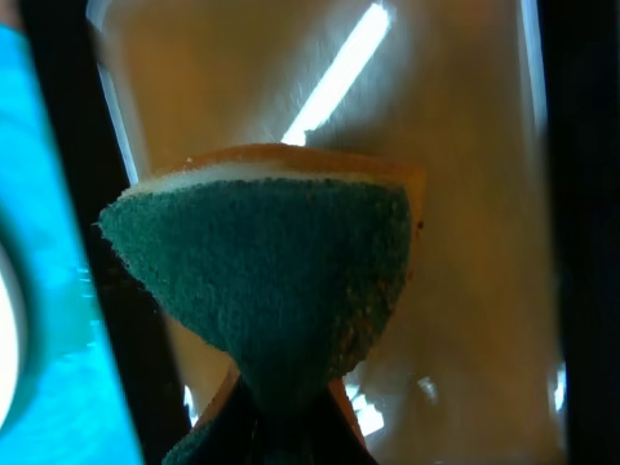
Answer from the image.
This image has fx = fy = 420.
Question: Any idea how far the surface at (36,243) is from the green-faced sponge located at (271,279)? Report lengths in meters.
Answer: about 0.179 m

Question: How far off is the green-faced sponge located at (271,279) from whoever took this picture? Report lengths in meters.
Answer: about 0.068 m

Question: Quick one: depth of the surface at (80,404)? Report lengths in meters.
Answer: about 0.211 m

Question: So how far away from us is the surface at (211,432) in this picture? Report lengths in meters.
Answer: about 0.061 m

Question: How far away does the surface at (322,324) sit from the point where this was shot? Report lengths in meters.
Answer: about 0.070 m

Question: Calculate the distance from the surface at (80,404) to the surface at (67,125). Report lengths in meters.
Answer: about 0.143 m

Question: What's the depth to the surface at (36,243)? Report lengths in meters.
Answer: about 0.194 m

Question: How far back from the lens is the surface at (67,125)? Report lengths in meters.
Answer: about 0.176 m

